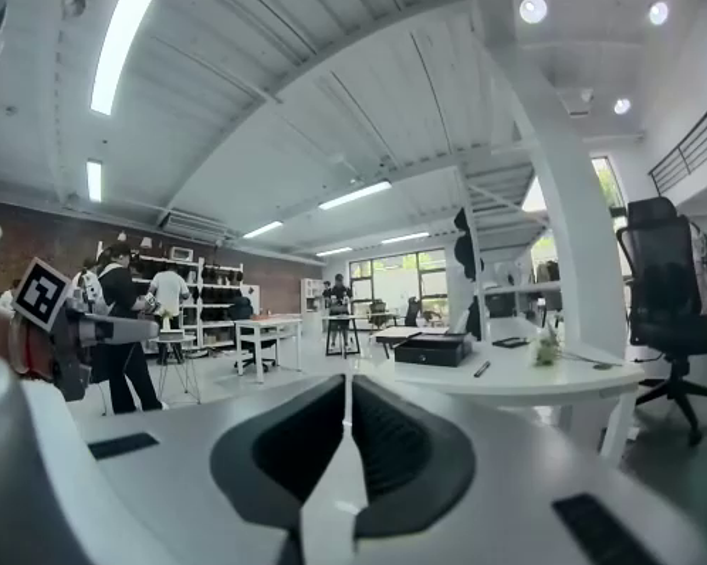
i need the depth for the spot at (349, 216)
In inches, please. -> 186.8 inches
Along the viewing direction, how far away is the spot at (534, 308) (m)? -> 4.617 meters
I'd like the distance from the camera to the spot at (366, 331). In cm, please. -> 553.4 centimeters
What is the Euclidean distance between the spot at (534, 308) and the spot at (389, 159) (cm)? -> 525.9 centimeters
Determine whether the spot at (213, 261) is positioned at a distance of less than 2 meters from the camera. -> No
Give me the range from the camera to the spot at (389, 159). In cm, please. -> 274.6 centimeters
